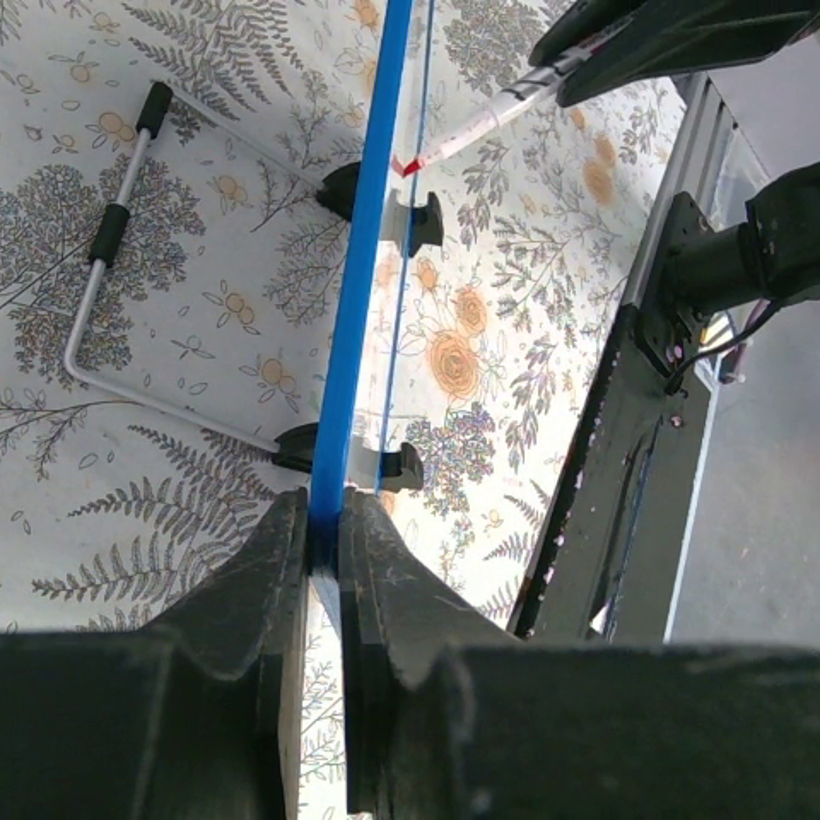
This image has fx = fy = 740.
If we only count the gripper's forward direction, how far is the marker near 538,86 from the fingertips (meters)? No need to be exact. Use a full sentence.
The fingertips would draw level with the marker near 538,86 after a forward move of 0.16 m.

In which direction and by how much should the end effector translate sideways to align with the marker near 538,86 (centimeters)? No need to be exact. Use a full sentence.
The sideways correction needed to align the end effector with the marker near 538,86 is 7 cm to the right.

